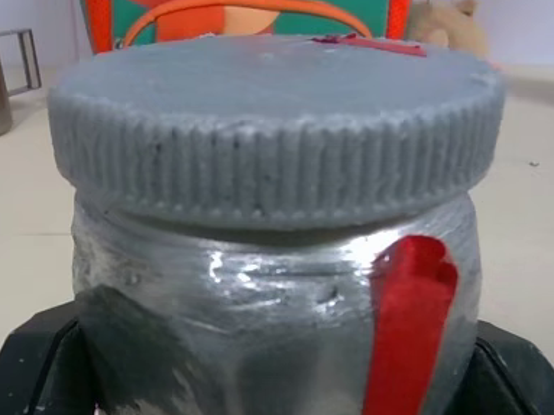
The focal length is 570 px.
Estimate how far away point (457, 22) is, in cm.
47.4
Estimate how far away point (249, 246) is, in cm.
5.8
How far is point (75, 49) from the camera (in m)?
0.62
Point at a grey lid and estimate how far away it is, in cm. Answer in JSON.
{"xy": [216, 130], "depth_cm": 5.3}
